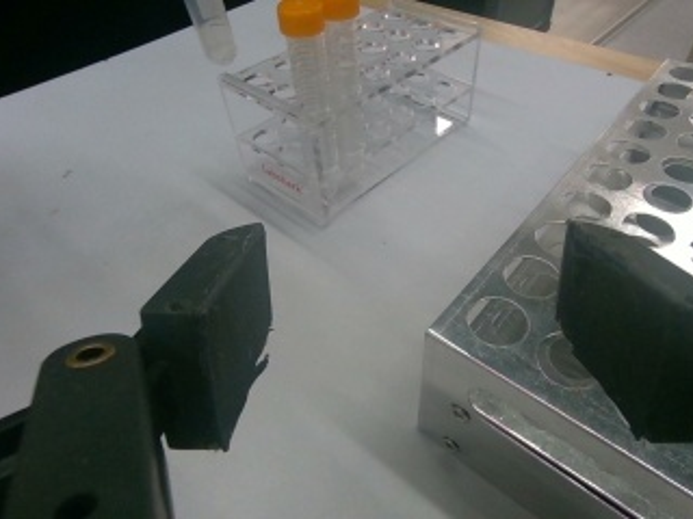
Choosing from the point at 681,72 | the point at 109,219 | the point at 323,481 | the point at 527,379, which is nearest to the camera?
the point at 527,379

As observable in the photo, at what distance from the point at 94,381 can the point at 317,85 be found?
0.201 meters

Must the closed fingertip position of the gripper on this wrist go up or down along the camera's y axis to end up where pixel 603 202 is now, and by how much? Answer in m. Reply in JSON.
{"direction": "up", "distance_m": 0.031}

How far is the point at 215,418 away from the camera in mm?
76

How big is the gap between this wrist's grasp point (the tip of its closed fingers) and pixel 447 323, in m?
0.041

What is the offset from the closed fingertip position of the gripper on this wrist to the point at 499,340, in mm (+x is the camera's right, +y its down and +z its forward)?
(30, 16, 29)

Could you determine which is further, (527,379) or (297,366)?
(297,366)

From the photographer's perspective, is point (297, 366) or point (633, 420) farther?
point (297, 366)

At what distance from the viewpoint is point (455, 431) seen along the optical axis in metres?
0.174

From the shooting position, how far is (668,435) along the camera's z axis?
2.92 inches

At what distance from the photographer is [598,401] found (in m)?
0.125

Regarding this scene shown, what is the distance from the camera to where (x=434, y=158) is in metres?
0.327

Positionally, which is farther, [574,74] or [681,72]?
[574,74]

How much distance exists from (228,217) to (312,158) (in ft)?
0.254

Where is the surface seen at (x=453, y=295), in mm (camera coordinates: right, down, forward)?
(57, 19, 245)

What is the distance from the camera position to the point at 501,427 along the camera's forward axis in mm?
151

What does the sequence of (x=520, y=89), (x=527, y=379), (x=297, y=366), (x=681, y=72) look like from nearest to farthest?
1. (x=527, y=379)
2. (x=297, y=366)
3. (x=681, y=72)
4. (x=520, y=89)

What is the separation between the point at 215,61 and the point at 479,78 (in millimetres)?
256

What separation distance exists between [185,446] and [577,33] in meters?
2.516

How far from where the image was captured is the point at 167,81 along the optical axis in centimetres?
43.3

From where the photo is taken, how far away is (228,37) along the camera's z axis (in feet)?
0.722

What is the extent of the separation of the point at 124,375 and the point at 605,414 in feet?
0.387

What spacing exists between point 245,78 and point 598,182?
202 mm

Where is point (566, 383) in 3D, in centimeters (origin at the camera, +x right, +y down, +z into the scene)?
(6.3, 3.5, 12.9)

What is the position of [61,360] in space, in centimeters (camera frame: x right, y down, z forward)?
(-4.1, 1.5, 7.0)

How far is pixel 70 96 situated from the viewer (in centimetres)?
42.3

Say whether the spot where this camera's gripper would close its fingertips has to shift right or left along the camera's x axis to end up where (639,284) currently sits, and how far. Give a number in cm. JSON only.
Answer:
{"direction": "right", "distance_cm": 3.2}
